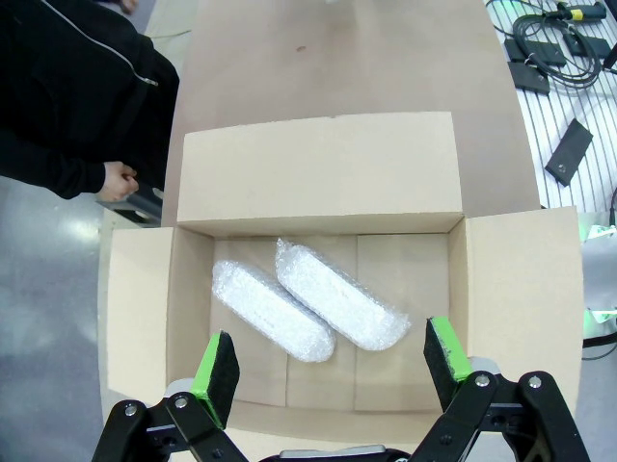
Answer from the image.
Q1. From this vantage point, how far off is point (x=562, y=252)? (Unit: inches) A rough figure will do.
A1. 11in

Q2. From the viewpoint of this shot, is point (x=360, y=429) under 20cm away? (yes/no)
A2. no

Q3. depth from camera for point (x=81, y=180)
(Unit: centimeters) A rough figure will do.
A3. 59cm

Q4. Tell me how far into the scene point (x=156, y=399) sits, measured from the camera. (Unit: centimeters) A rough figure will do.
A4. 39cm

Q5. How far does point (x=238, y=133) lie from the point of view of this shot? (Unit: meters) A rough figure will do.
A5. 0.42m

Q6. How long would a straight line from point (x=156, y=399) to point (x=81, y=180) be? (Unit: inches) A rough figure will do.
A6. 18in

